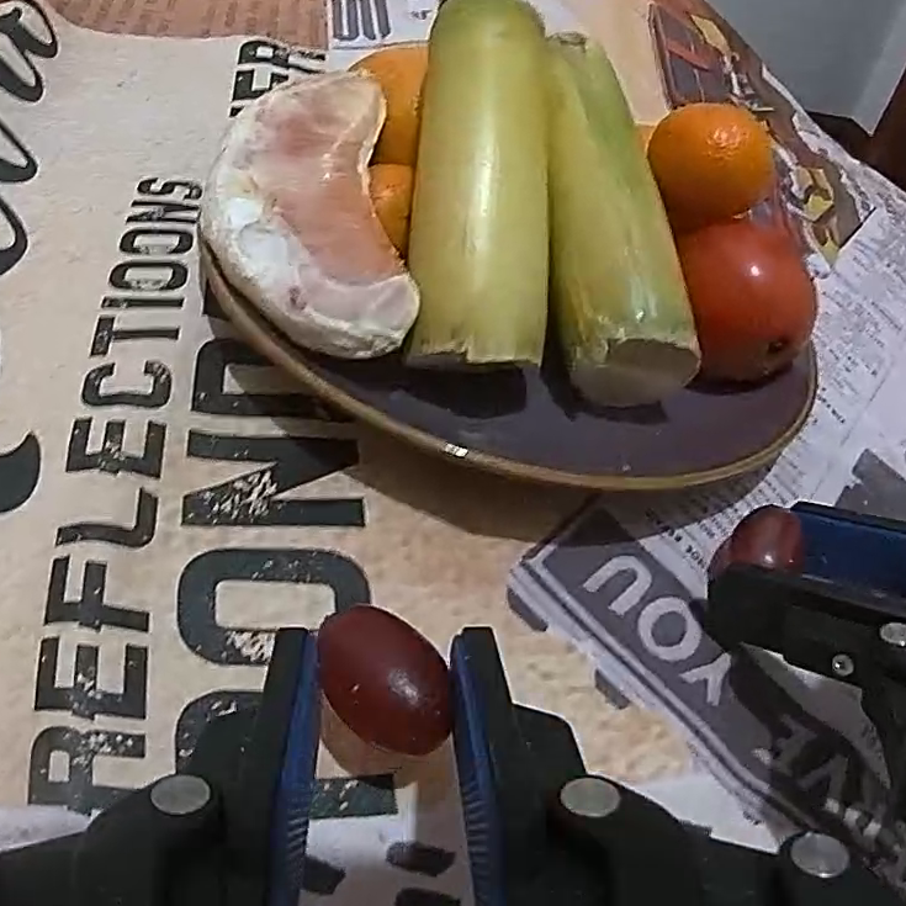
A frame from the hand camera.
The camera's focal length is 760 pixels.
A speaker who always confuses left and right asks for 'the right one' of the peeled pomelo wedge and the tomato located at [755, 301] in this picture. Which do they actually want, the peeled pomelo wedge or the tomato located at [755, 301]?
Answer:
the peeled pomelo wedge
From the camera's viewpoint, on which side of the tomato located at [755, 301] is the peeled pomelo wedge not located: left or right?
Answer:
right
